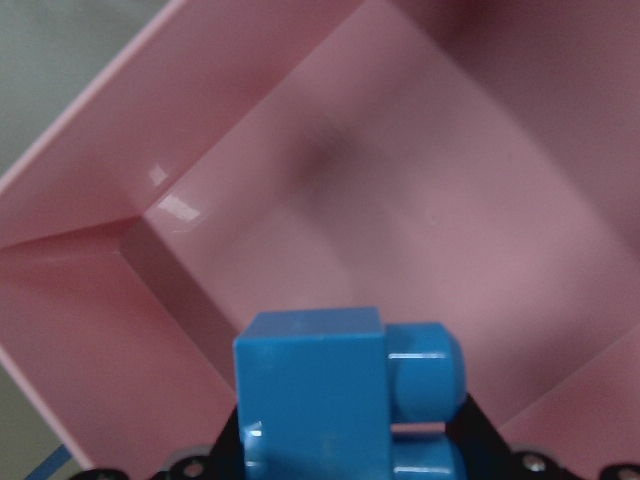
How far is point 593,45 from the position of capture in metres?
0.227

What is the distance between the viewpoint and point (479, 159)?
0.240m

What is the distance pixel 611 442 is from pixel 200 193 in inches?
9.09

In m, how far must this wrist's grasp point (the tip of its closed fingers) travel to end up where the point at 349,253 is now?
0.106

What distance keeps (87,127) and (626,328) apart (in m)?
0.265

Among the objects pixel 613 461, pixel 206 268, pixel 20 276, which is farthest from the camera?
pixel 206 268

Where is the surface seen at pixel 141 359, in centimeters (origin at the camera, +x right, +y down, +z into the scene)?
(-9.1, 5.9, 23.3)

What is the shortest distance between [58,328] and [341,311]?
0.456 feet

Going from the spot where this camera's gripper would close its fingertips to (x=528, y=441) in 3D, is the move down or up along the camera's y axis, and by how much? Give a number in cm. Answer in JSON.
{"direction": "down", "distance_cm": 4.1}

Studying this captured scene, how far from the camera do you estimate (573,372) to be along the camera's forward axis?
0.240m

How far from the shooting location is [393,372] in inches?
4.89

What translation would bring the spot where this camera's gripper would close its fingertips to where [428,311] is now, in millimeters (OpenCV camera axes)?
(44, -20, 87)

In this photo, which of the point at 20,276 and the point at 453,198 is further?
the point at 453,198

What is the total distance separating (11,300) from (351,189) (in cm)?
16.6

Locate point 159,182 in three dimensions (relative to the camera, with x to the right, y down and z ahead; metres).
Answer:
(-0.089, -0.033, 0.254)

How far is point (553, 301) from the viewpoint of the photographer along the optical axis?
239mm

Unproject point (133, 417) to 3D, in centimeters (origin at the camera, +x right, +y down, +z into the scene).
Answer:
(-8.3, 7.7, 20.4)

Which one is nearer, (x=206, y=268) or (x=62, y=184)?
(x=62, y=184)

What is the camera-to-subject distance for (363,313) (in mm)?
137

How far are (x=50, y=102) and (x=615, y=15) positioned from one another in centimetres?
31.2

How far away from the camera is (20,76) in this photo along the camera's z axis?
0.914 ft

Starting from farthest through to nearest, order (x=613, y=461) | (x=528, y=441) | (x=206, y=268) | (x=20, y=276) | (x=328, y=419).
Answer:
(x=206, y=268) > (x=528, y=441) > (x=20, y=276) > (x=613, y=461) > (x=328, y=419)

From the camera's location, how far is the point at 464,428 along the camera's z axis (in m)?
0.130

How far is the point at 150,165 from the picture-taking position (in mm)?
232

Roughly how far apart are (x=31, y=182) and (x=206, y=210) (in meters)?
0.098

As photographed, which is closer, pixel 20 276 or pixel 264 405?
pixel 264 405

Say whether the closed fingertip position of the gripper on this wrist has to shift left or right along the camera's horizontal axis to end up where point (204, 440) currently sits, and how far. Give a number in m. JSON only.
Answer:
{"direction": "left", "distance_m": 0.071}
